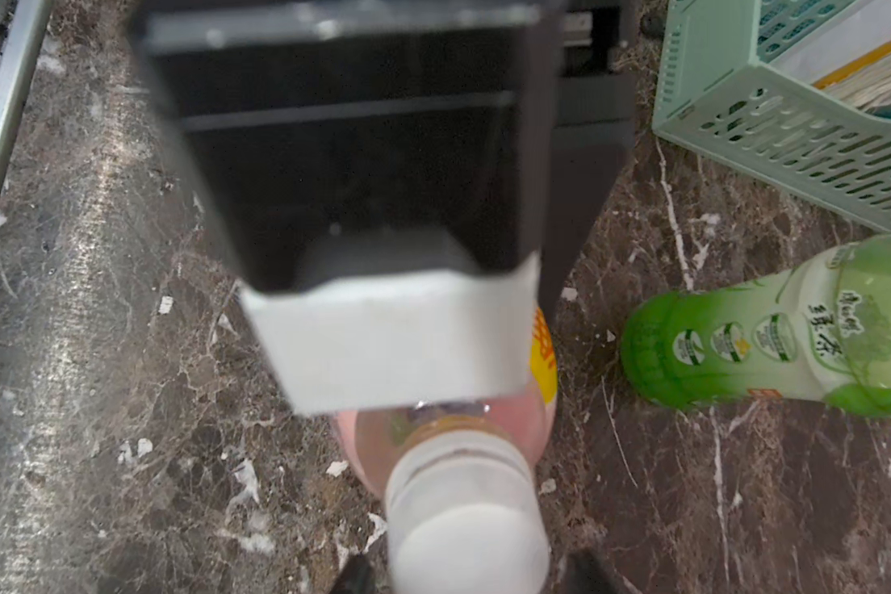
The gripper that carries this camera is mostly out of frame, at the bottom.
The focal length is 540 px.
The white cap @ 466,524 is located 0.012 m from the end effector's fingertips.
